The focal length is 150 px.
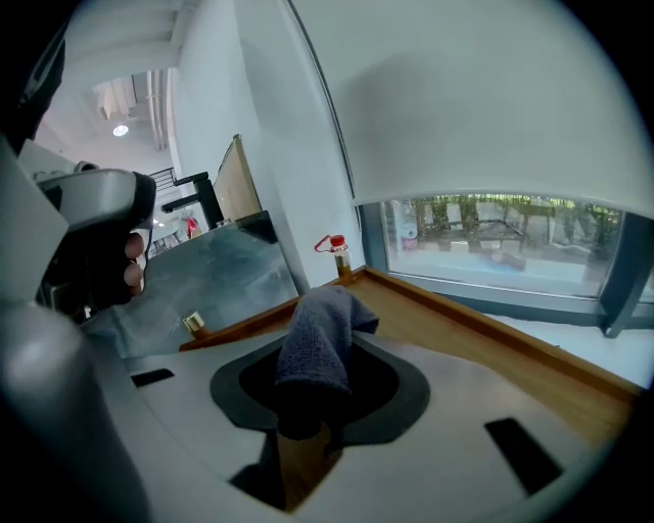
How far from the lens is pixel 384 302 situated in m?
0.18

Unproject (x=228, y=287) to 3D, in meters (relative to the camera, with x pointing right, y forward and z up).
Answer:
(-0.161, 0.224, -0.050)

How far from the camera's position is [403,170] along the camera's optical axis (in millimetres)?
301

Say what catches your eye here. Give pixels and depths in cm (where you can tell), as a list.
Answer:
- red cap (337, 240): 33.7 cm
- white blind (492, 92)
- window (511, 240)
- blue-grey cloth (317, 343): 7.5 cm
- small gold knob (192, 323): 14.8 cm

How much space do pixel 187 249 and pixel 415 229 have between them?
83.3 centimetres

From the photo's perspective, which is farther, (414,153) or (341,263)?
(414,153)

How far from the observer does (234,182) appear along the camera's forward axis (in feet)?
1.21

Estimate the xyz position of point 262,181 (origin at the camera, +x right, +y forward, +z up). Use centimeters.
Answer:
(-13.9, 29.7, 16.3)

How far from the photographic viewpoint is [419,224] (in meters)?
0.67

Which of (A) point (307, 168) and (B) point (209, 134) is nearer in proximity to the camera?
(A) point (307, 168)

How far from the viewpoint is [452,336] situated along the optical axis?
4.57 inches

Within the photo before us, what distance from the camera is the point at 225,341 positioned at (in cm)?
15.8

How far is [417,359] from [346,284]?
17.1 centimetres

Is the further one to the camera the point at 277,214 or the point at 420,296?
the point at 277,214

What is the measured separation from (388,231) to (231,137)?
61.5cm

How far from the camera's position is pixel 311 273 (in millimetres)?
356

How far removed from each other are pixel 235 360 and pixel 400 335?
14.5 cm

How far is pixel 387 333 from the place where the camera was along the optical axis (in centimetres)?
14.4
